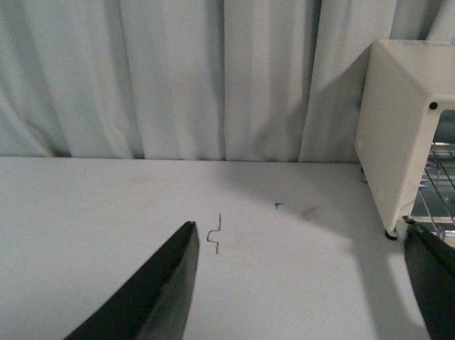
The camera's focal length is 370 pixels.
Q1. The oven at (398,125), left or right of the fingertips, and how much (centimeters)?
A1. 14.1 right

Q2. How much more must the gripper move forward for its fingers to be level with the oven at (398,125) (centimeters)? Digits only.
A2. 27.7

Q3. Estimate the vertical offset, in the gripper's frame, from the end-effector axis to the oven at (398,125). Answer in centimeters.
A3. 10.8 down

